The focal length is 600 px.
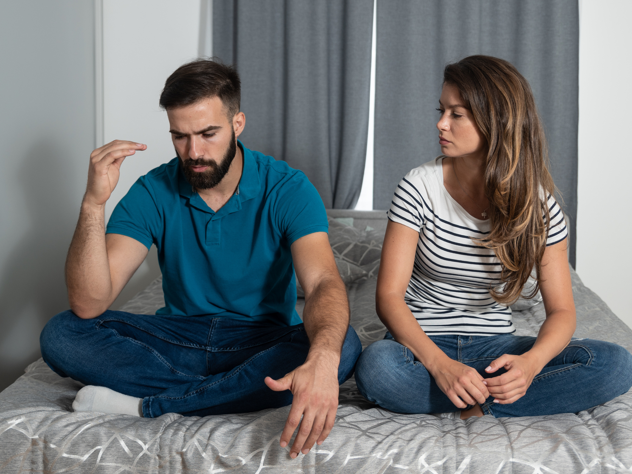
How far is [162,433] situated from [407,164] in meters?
2.03

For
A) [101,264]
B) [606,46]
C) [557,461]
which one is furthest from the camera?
[606,46]

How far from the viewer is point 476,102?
4.36 feet

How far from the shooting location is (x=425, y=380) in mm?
1197

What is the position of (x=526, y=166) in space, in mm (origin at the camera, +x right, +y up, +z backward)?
(480, 159, -1348)

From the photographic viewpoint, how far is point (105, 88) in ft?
9.97

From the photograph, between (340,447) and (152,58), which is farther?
(152,58)

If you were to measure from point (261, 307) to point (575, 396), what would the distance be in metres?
0.73

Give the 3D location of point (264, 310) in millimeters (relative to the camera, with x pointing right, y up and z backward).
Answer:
(-126, -180, -1495)

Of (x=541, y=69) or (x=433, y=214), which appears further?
(x=541, y=69)

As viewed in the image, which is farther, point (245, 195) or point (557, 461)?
point (245, 195)

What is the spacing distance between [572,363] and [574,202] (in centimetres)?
175

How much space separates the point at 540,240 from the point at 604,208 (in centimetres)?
171

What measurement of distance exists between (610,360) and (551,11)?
2.04m

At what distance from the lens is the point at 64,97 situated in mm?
2673

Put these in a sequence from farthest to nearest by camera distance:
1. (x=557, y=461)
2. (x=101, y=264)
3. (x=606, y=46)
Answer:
(x=606, y=46)
(x=101, y=264)
(x=557, y=461)

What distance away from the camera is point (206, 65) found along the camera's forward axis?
4.86ft

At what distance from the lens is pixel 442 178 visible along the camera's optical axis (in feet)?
4.69

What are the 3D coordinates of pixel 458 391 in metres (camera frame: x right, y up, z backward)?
(0.27, -0.29, -1.13)

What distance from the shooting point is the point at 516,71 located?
4.36ft

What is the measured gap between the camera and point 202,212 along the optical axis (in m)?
1.49

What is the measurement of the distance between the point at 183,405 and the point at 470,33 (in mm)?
2241

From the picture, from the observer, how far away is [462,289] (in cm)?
143
